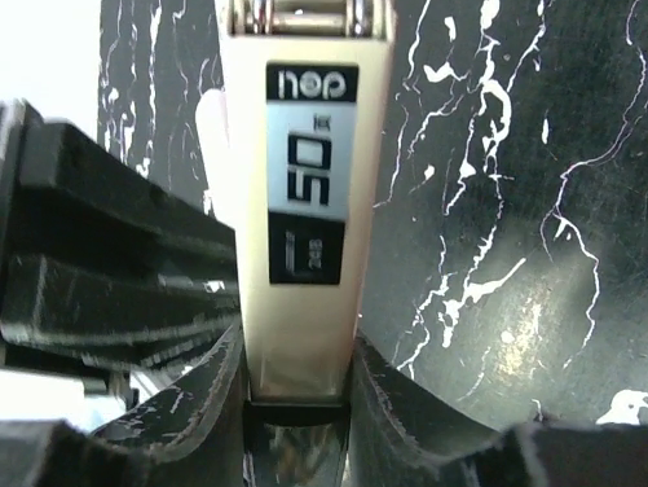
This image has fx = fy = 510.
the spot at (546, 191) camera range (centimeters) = 23
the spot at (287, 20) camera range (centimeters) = 7
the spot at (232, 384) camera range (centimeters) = 10
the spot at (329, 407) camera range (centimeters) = 11
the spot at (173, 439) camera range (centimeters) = 7
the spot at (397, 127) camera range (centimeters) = 28
